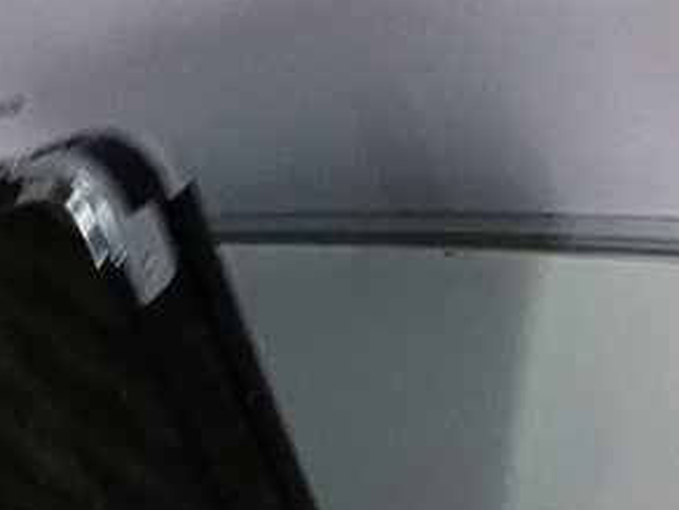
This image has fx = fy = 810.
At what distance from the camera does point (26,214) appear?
about 12.9 centimeters

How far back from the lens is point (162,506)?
about 16.9 centimeters

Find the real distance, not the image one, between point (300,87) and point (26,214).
about 23.3 centimeters

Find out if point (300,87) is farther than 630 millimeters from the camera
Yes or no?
no

